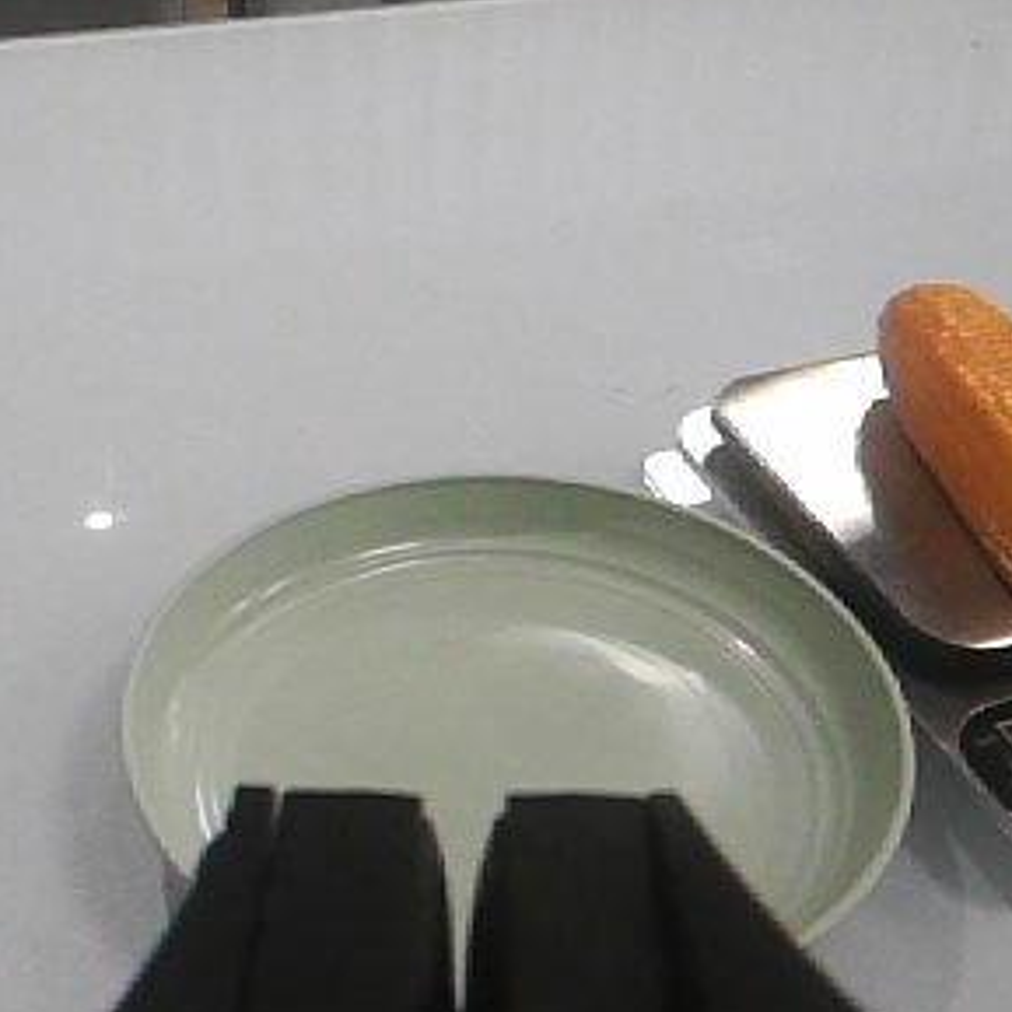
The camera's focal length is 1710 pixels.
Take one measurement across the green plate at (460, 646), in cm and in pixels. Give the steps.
Real size ≈ 19.6 cm
Opposite edges: (135, 664), (906, 727)
Apparent size = sqrt((906 - 135)^2 + (727 - 664)^2) = 774 px
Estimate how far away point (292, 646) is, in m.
0.473
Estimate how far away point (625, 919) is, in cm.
10.1
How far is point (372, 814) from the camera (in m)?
0.109
